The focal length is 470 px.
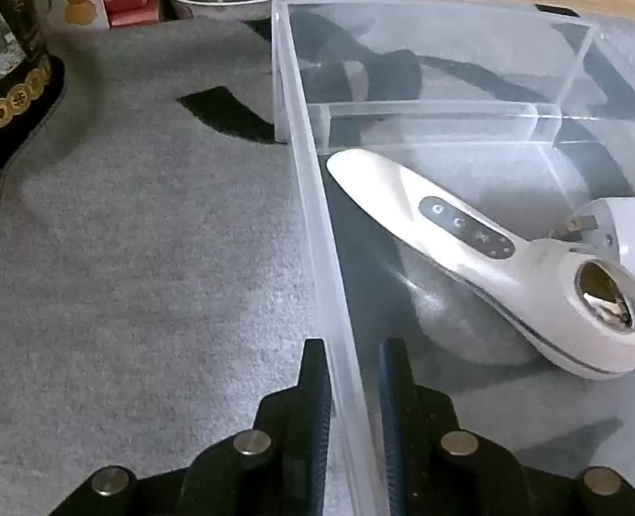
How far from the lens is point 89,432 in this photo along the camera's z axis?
0.482ft

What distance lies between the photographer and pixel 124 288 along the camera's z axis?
0.586 feet

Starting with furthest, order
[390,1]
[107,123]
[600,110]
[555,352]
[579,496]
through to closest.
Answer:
[107,123]
[600,110]
[390,1]
[555,352]
[579,496]

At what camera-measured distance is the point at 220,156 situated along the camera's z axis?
0.214 metres

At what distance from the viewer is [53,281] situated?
0.585 feet

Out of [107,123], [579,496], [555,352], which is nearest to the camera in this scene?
[579,496]

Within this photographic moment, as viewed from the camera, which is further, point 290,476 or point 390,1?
point 390,1

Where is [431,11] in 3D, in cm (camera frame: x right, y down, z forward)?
(4.7, -10.4, 17.2)

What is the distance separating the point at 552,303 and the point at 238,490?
119 mm

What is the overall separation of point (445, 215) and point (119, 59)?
0.194 meters

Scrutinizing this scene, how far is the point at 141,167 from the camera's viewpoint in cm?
20.8

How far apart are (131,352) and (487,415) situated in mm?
134

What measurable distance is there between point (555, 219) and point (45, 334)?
9.24 inches

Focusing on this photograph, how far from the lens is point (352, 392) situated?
0.308 ft

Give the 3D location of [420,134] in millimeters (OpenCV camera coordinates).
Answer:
(51, -62, 223)

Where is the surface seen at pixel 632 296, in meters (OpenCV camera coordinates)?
(0.112, 0.015, 0.139)

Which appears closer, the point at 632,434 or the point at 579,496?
the point at 579,496

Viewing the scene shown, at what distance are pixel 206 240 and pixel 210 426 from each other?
7.7cm

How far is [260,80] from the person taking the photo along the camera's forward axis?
242mm

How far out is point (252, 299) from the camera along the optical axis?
7.01 inches

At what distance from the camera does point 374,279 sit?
0.183 m

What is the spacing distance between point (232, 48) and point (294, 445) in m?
0.228

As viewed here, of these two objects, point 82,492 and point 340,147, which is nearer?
point 82,492
